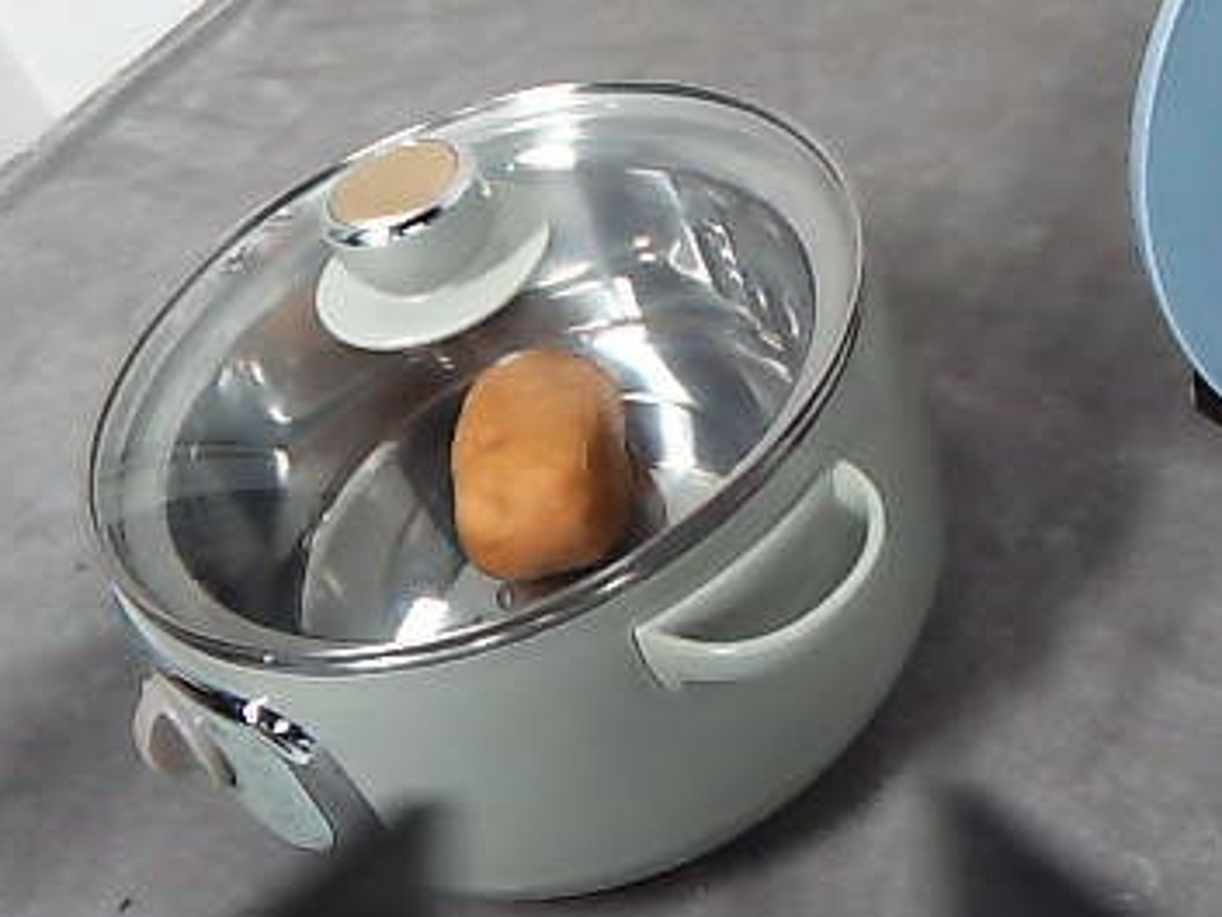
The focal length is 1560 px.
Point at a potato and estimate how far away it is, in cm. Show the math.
Pixel: (539, 453)
Endpoints: (453, 465), (630, 465)
Size in the image = 630 - 453 = 177 px
Real size ≈ 5.6 cm
Distance = focal length · real size / size in the image = 1560 · 5.6 / 177 = 49.4 cm
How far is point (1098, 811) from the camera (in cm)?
45.0
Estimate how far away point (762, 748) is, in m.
0.426
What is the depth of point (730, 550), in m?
0.391
